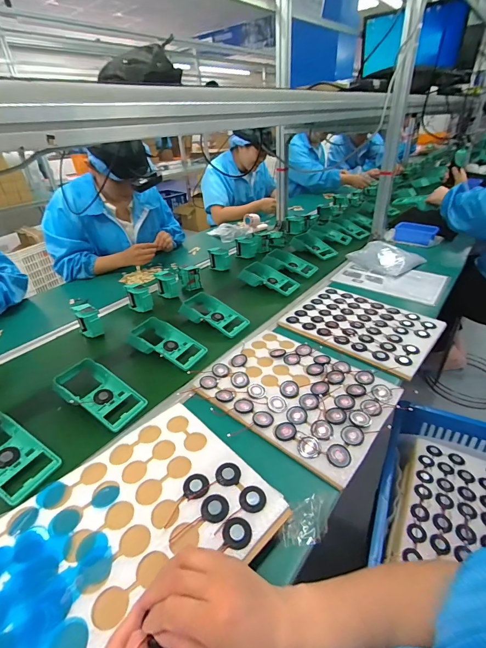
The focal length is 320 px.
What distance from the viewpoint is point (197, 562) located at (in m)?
0.27

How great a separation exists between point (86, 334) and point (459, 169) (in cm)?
154.0

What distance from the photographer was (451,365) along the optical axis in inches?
66.30

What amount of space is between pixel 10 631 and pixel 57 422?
0.33 metres

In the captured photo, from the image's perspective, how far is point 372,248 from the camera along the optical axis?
44.73 inches

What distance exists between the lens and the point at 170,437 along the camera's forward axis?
487 mm

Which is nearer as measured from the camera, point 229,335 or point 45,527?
point 45,527

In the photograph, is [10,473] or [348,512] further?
[348,512]

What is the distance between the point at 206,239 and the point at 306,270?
2.082 ft

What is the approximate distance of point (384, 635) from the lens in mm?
277

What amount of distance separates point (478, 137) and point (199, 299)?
7.902 ft

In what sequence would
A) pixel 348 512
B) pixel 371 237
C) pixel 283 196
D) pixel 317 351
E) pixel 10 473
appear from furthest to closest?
pixel 283 196, pixel 371 237, pixel 348 512, pixel 317 351, pixel 10 473

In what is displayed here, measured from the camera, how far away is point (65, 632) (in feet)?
1.00

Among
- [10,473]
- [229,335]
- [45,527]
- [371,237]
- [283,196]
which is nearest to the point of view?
[45,527]

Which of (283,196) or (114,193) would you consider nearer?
(114,193)

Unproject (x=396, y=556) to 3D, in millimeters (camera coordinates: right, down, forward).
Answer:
(302, 458, 625)

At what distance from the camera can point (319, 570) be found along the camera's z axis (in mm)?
1008

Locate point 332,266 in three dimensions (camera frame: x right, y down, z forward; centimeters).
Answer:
(32.3, -21.0, 114.8)

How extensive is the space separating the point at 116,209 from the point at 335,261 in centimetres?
84.9

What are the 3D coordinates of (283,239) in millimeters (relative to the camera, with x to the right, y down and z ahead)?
(176, -363, 1364)

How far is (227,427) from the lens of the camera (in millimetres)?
552

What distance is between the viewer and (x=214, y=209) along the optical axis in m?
1.78

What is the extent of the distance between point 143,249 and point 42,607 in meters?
1.03
